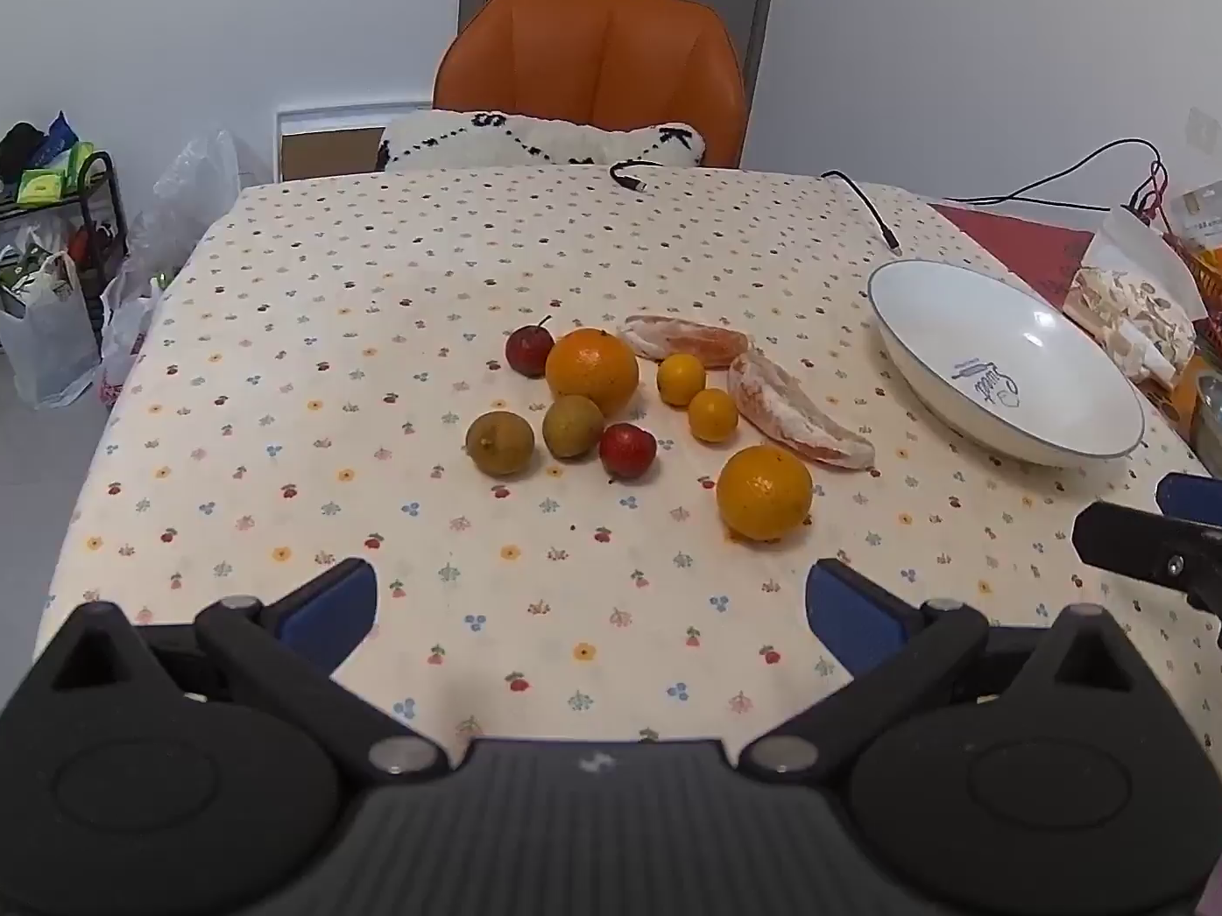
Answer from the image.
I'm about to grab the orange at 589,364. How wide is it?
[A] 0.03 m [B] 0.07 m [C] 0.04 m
[C]
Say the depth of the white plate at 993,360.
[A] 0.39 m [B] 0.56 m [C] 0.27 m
[A]
